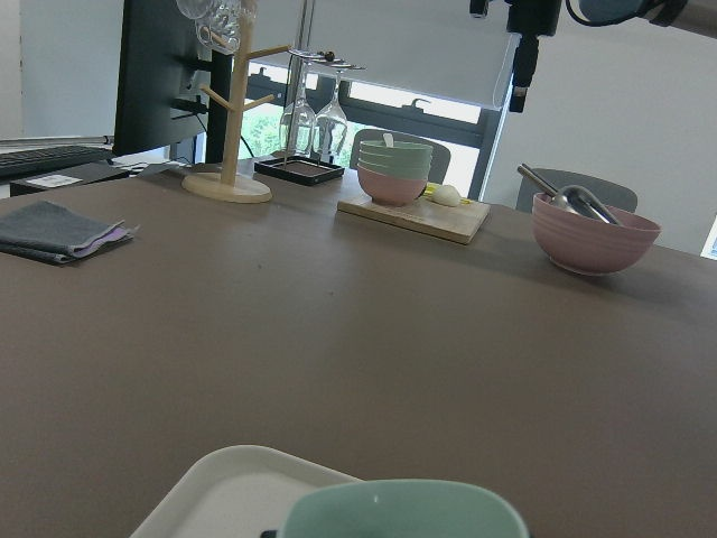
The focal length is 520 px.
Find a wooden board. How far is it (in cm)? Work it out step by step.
Location: (456, 224)
Edges: (356, 214), (481, 223)
Apparent size = sqrt((481 - 356)^2 + (223 - 214)^2) = 125 px
True size ≈ 23.6 cm
Depth = focal length * true size / apparent size = 520 * 23.6 / 125 = 98.2 cm
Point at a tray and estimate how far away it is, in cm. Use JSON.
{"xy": [240, 492], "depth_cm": 28.1}
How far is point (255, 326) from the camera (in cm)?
46.2
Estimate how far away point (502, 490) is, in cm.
32.6
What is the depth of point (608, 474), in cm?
36.1
